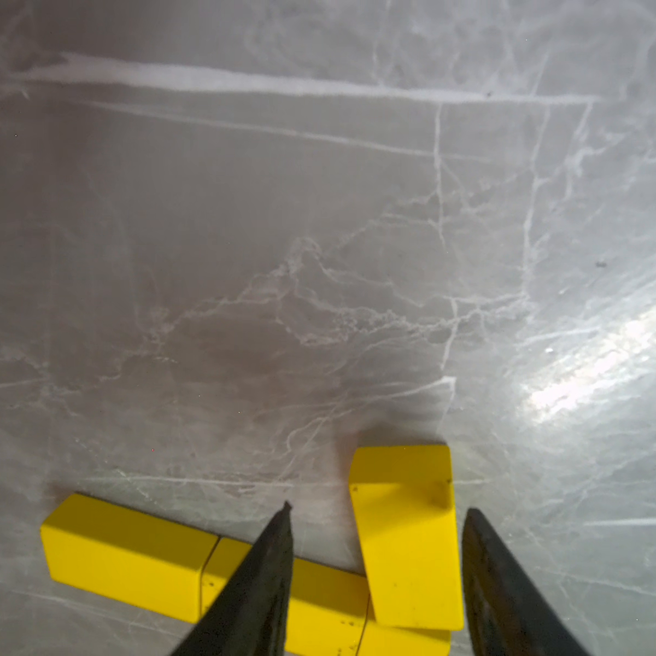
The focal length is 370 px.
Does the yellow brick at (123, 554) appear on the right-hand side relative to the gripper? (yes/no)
no
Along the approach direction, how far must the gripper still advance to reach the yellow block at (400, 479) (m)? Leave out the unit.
0.012
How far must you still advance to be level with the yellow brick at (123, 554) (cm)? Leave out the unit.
1.9
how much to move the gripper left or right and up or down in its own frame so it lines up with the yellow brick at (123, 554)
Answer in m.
left by 0.091, then down by 0.040
